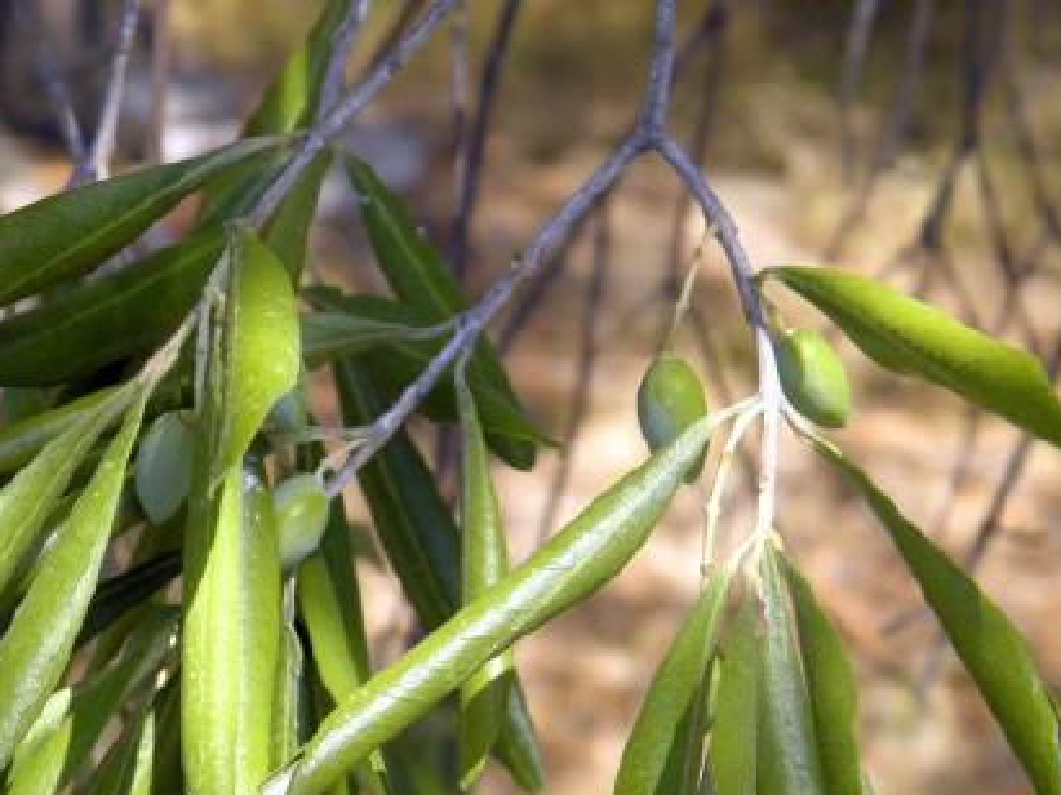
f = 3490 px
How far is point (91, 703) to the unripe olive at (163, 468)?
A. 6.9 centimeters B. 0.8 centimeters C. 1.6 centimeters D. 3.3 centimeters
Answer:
D. 3.3 centimeters
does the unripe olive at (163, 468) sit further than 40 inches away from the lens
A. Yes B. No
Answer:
B. No
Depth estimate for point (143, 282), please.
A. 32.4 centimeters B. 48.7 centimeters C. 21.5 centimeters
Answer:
B. 48.7 centimeters
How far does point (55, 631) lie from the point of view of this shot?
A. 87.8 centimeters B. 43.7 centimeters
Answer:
B. 43.7 centimeters
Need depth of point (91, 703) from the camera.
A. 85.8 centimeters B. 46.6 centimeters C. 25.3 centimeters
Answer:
B. 46.6 centimeters
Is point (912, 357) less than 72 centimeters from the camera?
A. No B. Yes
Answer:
B. Yes
